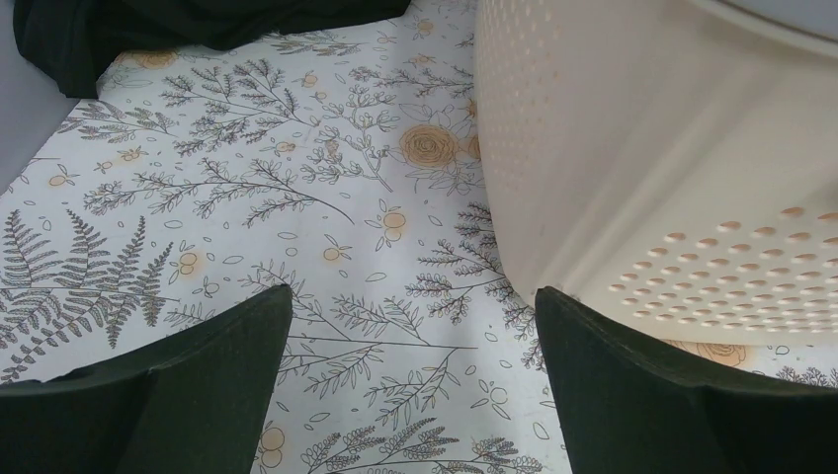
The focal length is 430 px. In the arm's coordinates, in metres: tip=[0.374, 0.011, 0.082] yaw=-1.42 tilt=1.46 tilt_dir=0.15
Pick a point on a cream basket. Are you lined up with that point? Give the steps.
Cream basket: pixel (658, 109)
Where the gripper would land if lowered straight down: (407, 361)
Offset right in the picture ≈ 0.051 m
Offset up in the picture ≈ 0.010 m
Picture right, in the arm's axes = (cos(yaw), sin(yaw)) = (cos(-1.42), sin(-1.42)) = (0.150, -0.989)
Picture up, in the arm's axes = (-sin(yaw), cos(yaw)) = (0.989, 0.150)
Move = offset right × picture right + offset up × picture up = 0.051 × (0.150, -0.989) + 0.010 × (0.989, 0.150) = (0.018, -0.049) m
Target = tip + move = (0.374, 0.011) + (0.018, -0.049) = (0.392, -0.038) m
Length of the move = √(0.018² + (-0.049)²) = 0.052 m
Lined up (within 0.02 m)? 0.052 ≥ 0.02, so no
